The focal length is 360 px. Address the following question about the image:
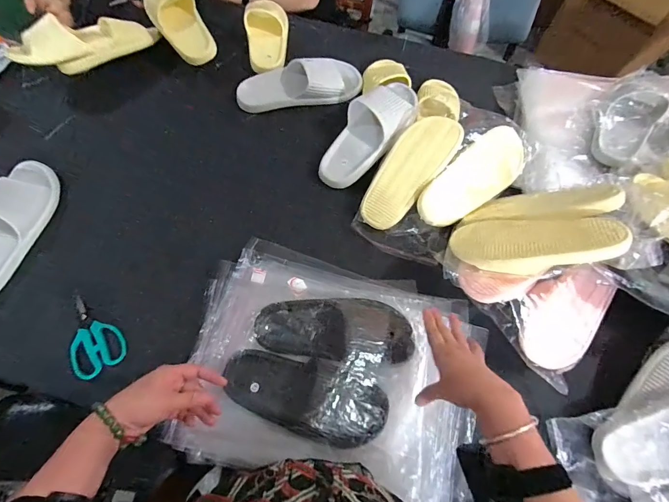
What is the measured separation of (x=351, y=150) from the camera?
0.751 metres

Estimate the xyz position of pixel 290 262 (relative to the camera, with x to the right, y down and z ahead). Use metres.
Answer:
(-0.082, 0.020, 0.663)

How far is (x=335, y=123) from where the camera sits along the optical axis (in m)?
0.911

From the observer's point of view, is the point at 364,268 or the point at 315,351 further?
the point at 364,268

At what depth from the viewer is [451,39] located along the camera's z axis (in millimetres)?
1271

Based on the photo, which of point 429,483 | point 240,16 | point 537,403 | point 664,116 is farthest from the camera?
point 240,16

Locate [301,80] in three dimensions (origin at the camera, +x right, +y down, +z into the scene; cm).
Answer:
(-7.1, -36.9, 76.2)

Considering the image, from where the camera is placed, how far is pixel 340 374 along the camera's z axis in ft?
1.723

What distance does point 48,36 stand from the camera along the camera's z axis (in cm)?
73.8

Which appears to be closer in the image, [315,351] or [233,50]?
[315,351]

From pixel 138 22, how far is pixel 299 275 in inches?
28.78

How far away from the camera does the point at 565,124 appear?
737 mm

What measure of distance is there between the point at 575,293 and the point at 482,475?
0.355 m

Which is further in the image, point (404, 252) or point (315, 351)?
point (404, 252)

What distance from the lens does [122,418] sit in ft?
1.391

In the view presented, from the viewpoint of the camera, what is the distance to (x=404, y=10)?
1.351 m

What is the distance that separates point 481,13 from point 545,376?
1224 millimetres

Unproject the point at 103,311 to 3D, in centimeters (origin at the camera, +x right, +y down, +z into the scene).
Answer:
(-40.9, 10.7, 63.6)

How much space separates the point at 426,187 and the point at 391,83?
27.5 centimetres

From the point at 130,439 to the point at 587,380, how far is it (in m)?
0.695

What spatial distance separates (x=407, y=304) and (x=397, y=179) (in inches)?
9.64

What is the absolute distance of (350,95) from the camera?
812 mm

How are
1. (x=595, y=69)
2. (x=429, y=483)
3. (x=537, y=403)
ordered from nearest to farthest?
(x=429, y=483) < (x=537, y=403) < (x=595, y=69)
